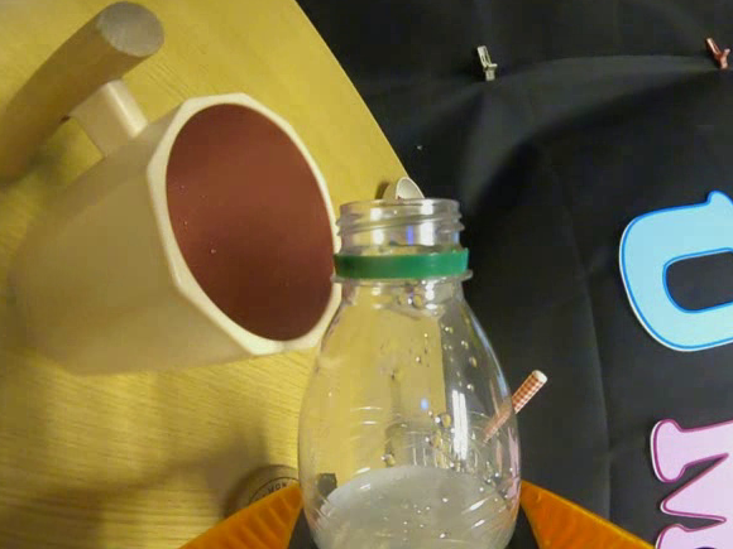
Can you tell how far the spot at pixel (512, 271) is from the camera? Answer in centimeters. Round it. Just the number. 67
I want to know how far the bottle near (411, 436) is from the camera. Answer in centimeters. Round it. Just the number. 9
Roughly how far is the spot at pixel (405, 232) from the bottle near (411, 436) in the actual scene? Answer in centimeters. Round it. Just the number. 5
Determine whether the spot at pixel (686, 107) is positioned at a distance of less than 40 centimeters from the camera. no
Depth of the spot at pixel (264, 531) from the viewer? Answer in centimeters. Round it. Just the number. 10
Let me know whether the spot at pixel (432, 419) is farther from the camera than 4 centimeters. yes
